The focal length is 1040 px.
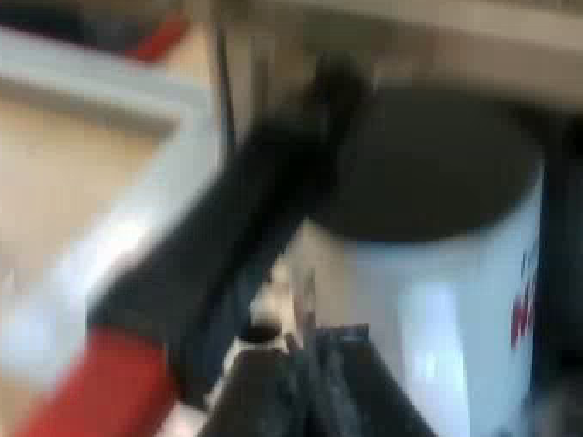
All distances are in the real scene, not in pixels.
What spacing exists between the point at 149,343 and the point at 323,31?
75mm

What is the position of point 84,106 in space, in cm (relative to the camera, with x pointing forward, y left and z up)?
(59.4, 11.8, 6.4)

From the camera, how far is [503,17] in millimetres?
201

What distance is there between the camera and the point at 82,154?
58.3cm

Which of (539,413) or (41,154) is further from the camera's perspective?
(41,154)

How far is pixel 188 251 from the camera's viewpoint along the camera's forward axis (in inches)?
8.98

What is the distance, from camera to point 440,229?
0.944 ft

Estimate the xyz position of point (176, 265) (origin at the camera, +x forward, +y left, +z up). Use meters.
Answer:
(0.225, 0.025, -0.010)

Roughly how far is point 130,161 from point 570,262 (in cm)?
28.3

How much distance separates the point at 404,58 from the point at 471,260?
0.290 feet

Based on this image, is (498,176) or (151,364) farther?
(498,176)

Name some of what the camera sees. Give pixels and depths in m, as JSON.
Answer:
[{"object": "mug", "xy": [436, 289], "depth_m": 0.288}]

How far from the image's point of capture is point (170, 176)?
1.600 ft

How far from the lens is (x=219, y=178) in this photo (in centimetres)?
25.2

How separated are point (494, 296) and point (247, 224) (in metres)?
0.10

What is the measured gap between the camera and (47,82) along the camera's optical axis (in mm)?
602

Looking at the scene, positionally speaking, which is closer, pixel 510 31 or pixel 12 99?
pixel 510 31

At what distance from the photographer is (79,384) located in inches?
8.22
